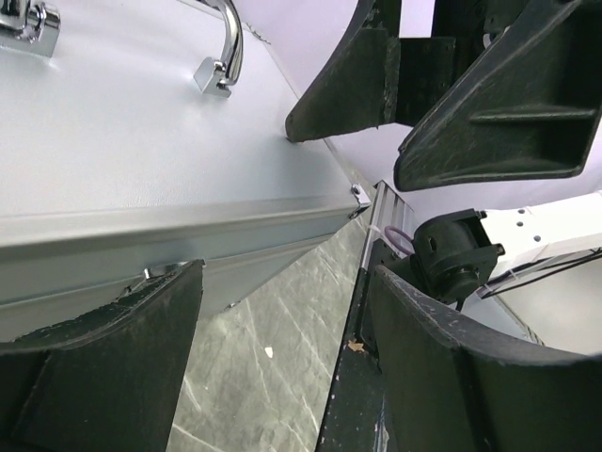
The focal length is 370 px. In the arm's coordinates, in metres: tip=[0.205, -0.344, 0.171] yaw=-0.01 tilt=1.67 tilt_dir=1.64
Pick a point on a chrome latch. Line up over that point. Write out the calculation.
Chrome latch: pixel (30, 25)
Going straight down, the gripper lands at: (285, 272)
Gap right in the picture ≈ -0.114 m
Gap up in the picture ≈ 0.033 m
Picture right, in the arm's axes = (cos(yaw), sin(yaw)) = (cos(-0.01), sin(-0.01)) = (1.000, -0.010)
Picture up, in the arm's axes = (-sin(yaw), cos(yaw)) = (0.010, 1.000)
Move = gap right × picture right + gap up × picture up = -0.114 × (1.000, -0.010) + 0.033 × (0.010, 1.000) = (-0.114, 0.034) m
New position = tip + move = (0.205, -0.344) + (-0.114, 0.034) = (0.091, -0.310) m
Length of the move = √((-0.114)² + 0.034²) = 0.119 m
Lined up before moving (within 0.02 m)? 0.119 ≥ 0.02, so no
